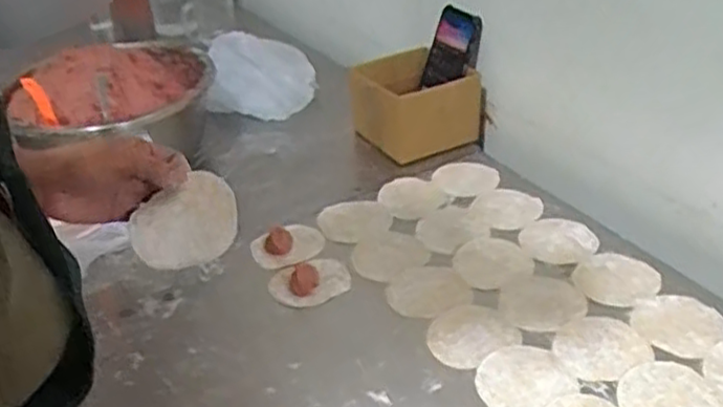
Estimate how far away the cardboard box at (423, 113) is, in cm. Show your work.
Edge pixels: (350, 103), (480, 103)
Actual span ≈ 18.2 cm
Span in pixels = 480 − 350 = 130 px
Focal length ≈ 740 px
Distance = focal length × actual span ÷ span in pixels = 740 × 18.2 ÷ 130 = 103.6 cm
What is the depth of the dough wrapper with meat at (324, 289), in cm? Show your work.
Edge pixels: (272, 296), (349, 271)
Actual span ≈ 8.6 cm
Span in pixels = √((349 − 272)² + (296 − 271)²) = 81 px
Distance = focal length × actual span ÷ span in pixels = 740 × 8.6 ÷ 81 = 78.6 cm
